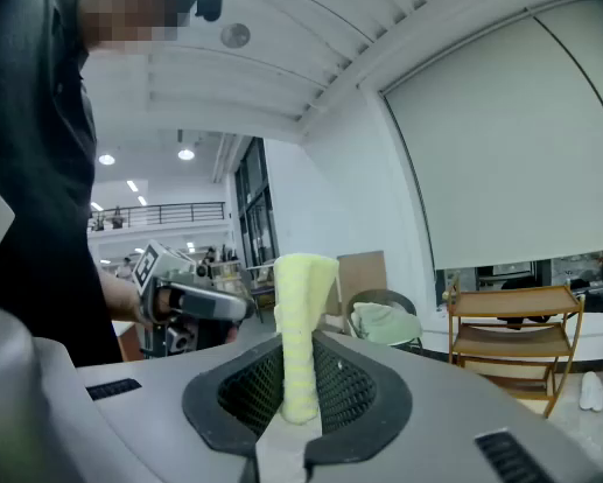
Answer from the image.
The segment joining the yellow cloth @ (x=301, y=299) and the spot at pixel (x=455, y=205) has a length of 5 ft.
Of the spot at pixel (x=156, y=152) and the yellow cloth @ (x=301, y=299), the one farther from the camera is the spot at pixel (x=156, y=152).
Seen from the camera, of the spot at pixel (x=266, y=123) and the spot at pixel (x=367, y=97) the further one is the spot at pixel (x=266, y=123).
Of the spot at pixel (x=201, y=98) and the spot at pixel (x=455, y=205), the camera is closer to the spot at pixel (x=455, y=205).
The spot at pixel (x=320, y=250) and the spot at pixel (x=342, y=128) differ in depth, and the closer of them is the spot at pixel (x=342, y=128).
Taking depth into account, the spot at pixel (x=320, y=250) and the spot at pixel (x=342, y=128) are 5 ft apart.
The estimated distance from the spot at pixel (x=367, y=97) to the spot at pixel (x=266, y=123) is 4 ft.
